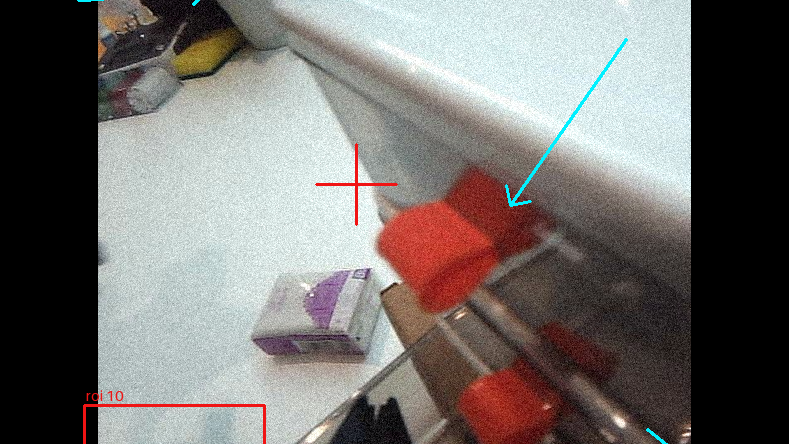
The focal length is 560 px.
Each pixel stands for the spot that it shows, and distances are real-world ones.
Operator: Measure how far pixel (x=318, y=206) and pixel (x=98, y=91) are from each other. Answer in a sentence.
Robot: That's roughly 57.4 cm.
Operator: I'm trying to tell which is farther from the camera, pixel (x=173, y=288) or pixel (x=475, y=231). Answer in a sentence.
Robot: Pixel (x=173, y=288) sits farther back.
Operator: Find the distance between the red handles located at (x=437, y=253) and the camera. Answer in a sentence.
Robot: It's about 8.1 cm away.
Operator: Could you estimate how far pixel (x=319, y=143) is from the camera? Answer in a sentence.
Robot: It's 59.6 cm away.
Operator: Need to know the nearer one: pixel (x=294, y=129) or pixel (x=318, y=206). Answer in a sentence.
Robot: Pixel (x=318, y=206) is in front.
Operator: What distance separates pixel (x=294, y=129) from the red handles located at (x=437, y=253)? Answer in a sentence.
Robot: It's about 58.4 cm.
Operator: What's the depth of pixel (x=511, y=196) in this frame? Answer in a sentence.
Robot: Its depth is about 7.0 cm.
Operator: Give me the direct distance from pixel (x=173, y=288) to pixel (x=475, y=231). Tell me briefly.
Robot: Best guess: 46.5 cm.
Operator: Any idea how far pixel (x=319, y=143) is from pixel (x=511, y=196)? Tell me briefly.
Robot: roughly 54.0 cm
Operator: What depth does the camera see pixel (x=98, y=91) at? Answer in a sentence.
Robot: The depth is 89.3 cm.
